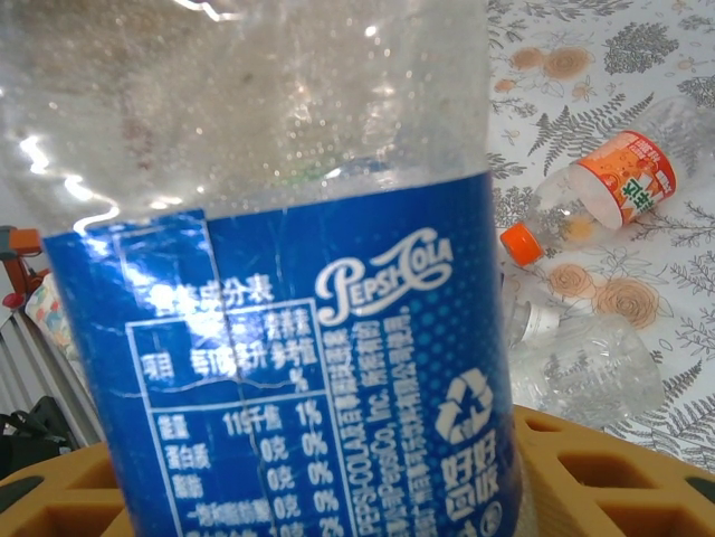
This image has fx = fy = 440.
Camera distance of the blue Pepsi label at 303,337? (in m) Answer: 0.048 m.
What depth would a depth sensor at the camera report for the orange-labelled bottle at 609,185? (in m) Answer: 0.295 m.
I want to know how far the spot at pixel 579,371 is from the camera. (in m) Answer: 0.306 m.
